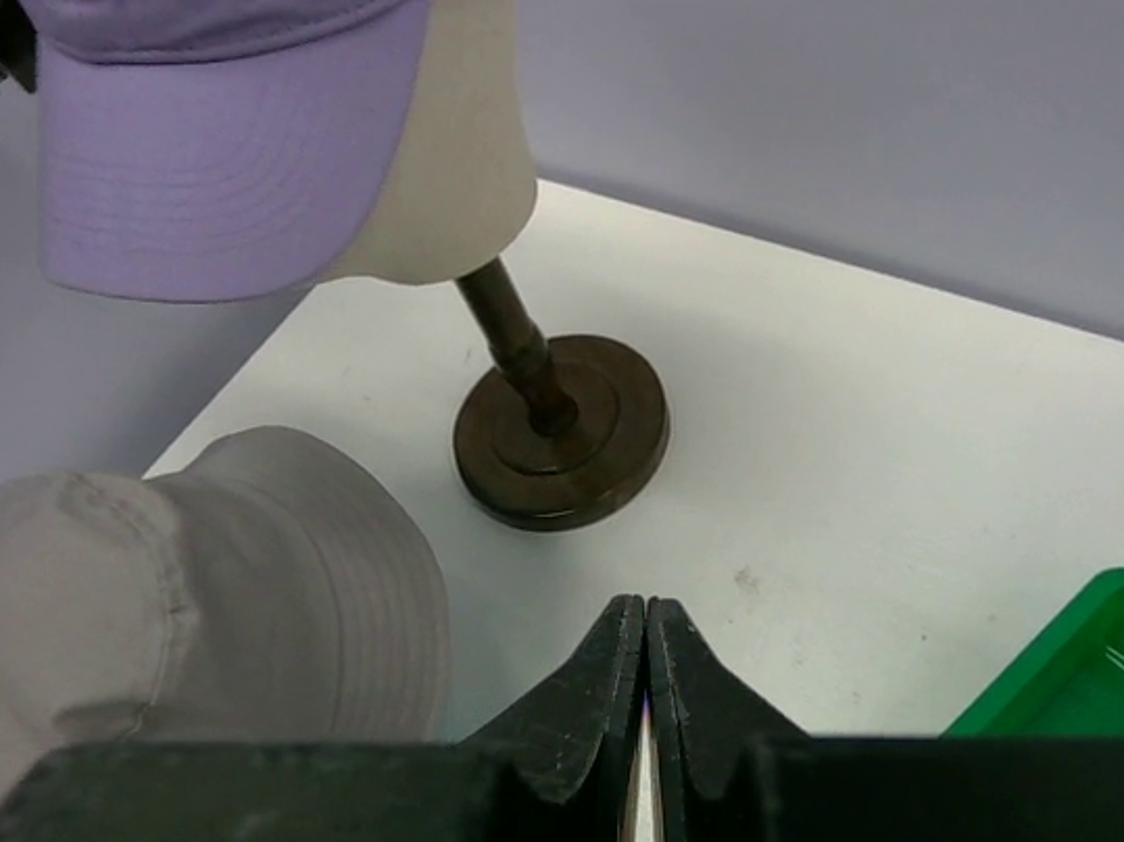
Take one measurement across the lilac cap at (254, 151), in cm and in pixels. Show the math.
Actual size ≈ 11.3 cm
Edge pixels: (42, 151), (395, 151)
Apparent size = 395 - 42 = 353 px
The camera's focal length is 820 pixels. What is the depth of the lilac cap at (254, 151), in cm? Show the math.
Distance from the camera = focal length × actual size / apparent size = 820 × 11.3 / 353 = 26.2 cm
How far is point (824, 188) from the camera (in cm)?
58.0
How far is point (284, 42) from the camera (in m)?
0.253
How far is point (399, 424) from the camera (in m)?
0.633
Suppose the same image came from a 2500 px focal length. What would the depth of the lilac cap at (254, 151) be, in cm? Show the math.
Distance from the camera = focal length × actual size / apparent size = 2500 × 11.3 / 353 = 80.0 cm
